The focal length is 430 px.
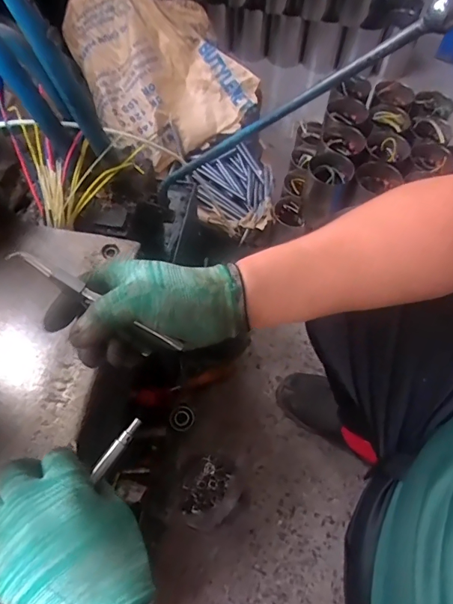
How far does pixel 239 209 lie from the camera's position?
1035mm

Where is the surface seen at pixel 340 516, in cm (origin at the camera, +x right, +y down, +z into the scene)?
(20.5, 38.5, 75.1)

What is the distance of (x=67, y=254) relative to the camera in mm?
496

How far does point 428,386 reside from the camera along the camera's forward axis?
0.436 metres

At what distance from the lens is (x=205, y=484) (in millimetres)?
744

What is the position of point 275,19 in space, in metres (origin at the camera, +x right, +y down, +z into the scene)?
(0.153, -0.877, 1.333)

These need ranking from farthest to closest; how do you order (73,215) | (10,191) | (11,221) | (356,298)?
(10,191)
(73,215)
(11,221)
(356,298)

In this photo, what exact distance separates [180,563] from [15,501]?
0.511 meters

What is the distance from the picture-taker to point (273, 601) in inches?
27.08

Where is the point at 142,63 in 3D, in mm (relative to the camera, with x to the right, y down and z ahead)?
(-177, -509, 931)

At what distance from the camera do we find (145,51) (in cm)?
92.9

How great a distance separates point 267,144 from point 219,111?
0.937ft

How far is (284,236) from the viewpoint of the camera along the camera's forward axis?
105.8cm

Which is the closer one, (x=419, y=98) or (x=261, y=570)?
(x=261, y=570)

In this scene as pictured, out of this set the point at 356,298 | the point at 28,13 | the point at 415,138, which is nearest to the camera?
the point at 356,298

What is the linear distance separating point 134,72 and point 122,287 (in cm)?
78.3

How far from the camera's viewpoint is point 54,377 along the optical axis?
1.375 feet

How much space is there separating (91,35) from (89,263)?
695mm

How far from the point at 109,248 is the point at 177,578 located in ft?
1.814

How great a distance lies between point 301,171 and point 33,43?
0.664 meters

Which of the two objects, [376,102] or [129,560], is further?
[376,102]

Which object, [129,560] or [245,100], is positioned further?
[245,100]

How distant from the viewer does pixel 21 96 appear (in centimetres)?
52.5
